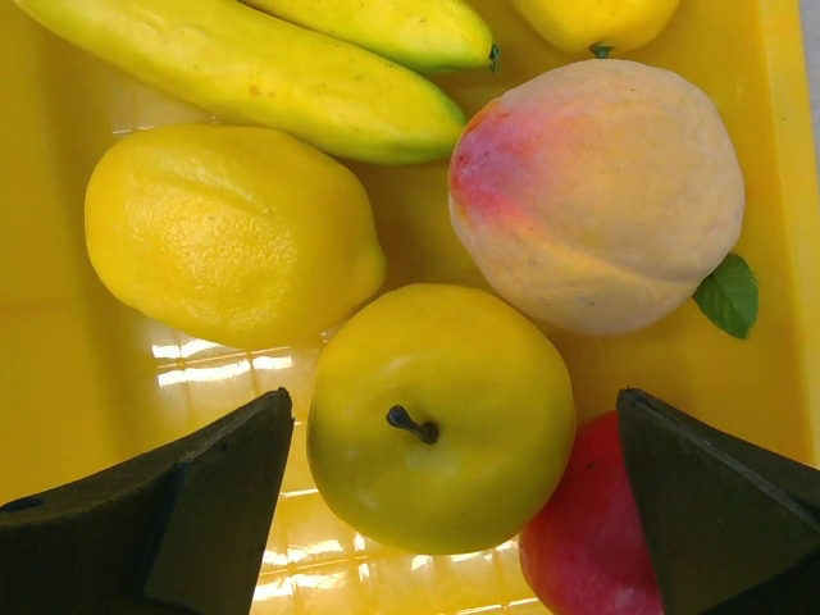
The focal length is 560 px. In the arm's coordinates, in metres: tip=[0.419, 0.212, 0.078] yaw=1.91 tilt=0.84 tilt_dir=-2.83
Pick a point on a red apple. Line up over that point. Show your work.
Red apple: pixel (584, 560)
Spot straight below the gripper: (454, 413)
Gap right in the image ≈ 0.034 m
Gap up in the image ≈ -0.037 m
Image right, in the arm's axes = (cos(yaw), sin(yaw)) = (cos(1.91), sin(1.91)) = (-0.333, 0.943)
Image up, in the arm's axes = (-sin(yaw), cos(yaw)) = (-0.943, -0.333)
Move = gap right × image right + gap up × image up = 0.034 × (-0.333, 0.943) + (-0.037) × (-0.943, -0.333) = (0.024, 0.044) m
Target = tip + move = (0.419, 0.212) + (0.024, 0.044) = (0.443, 0.256) m
Distance to move = √(0.024² + 0.044²) = 0.050 m
Already lined up (within 0.02 m)? 0.050 ≥ 0.02, so no
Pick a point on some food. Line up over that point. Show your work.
Food: pixel (441, 422)
Spot straight below the gripper: (454, 413)
Gap right in the image ≈ -0.004 m
Gap up in the image ≈ -0.002 m
Image right, in the arm's axes = (cos(yaw), sin(yaw)) = (cos(1.91), sin(1.91)) = (-0.333, 0.943)
Image up, in the arm's axes = (-sin(yaw), cos(yaw)) = (-0.943, -0.333)
Move = gap right × image right + gap up × image up = -0.004 × (-0.333, 0.943) + (-0.002) × (-0.943, -0.333) = (0.003, -0.003) m
Target = tip + move = (0.419, 0.212) + (0.003, -0.003) = (0.422, 0.209) m
Distance to move = √(0.003² + (-0.003)²) = 0.004 m
Already lined up (within 0.02 m)? 0.004 < 0.02, so yes
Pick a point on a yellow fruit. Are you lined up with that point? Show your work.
Yellow fruit: pixel (229, 229)
Spot straight below the gripper: (454, 413)
Gap right in the image ≈ -0.058 m
Gap up in the image ≈ 0.047 m
Image right, in the arm's axes = (cos(yaw), sin(yaw)) = (cos(1.91), sin(1.91)) = (-0.333, 0.943)
Image up, in the arm's axes = (-sin(yaw), cos(yaw)) = (-0.943, -0.333)
Move = gap right × image right + gap up × image up = -0.058 × (-0.333, 0.943) + 0.047 × (-0.943, -0.333) = (-0.025, -0.070) m
Target = tip + move = (0.419, 0.212) + (-0.025, -0.070) = (0.394, 0.142) m
Distance to move = √((-0.025)² + (-0.070)²) = 0.074 m
Lined up (within 0.02 m)? 0.074 ≥ 0.02, so no
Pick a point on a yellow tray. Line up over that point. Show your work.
Yellow tray: pixel (57, 383)
Spot straight below the gripper: (454, 413)
Gap right in the image ≈ -0.129 m
Gap up in the image ≈ 0.004 m
Image right, in the arm's axes = (cos(yaw), sin(yaw)) = (cos(1.91), sin(1.91)) = (-0.333, 0.943)
Image up, in the arm's axes = (-sin(yaw), cos(yaw)) = (-0.943, -0.333)
Move = gap right × image right + gap up × image up = -0.129 × (-0.333, 0.943) + 0.004 × (-0.943, -0.333) = (0.039, -0.123) m
Target = tip + move = (0.419, 0.212) + (0.039, -0.123) = (0.458, 0.089) m
Distance to move = √(0.039² + (-0.123)²) = 0.129 m
Already lined up (within 0.02 m)? 0.129 ≥ 0.02, so no
